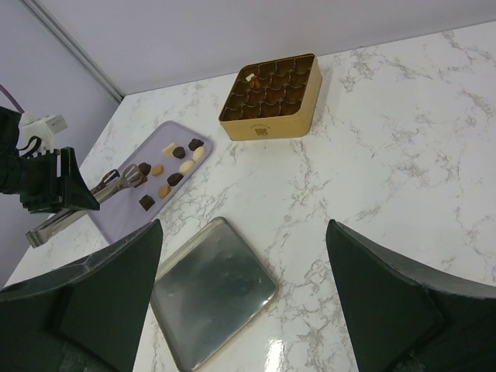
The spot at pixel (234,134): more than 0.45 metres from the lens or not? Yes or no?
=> Yes.
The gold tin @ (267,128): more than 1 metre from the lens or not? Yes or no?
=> No.
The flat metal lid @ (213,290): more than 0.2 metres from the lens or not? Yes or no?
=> Yes.
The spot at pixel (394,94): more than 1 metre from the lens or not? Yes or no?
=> No.
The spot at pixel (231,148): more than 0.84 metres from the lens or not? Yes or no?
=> No.
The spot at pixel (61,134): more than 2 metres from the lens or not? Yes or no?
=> No.
